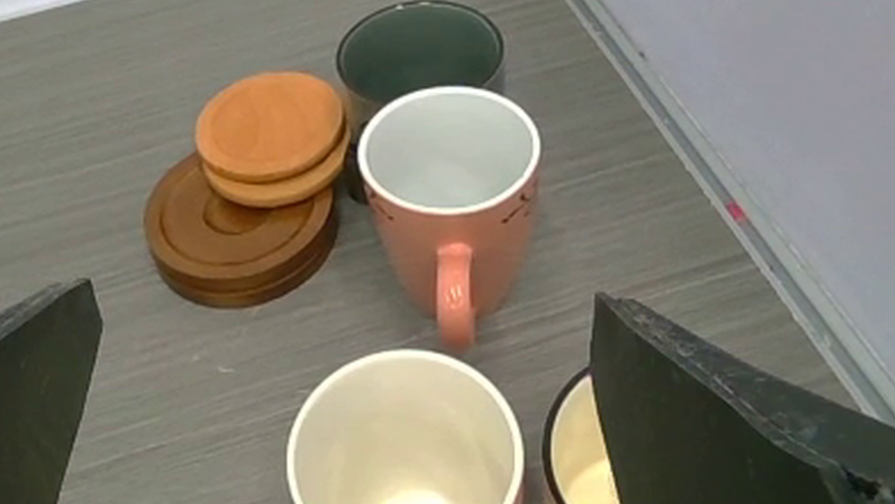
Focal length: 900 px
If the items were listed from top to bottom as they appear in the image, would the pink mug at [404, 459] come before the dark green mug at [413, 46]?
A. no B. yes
A
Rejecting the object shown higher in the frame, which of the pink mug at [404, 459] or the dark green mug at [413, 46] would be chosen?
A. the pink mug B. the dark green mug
A
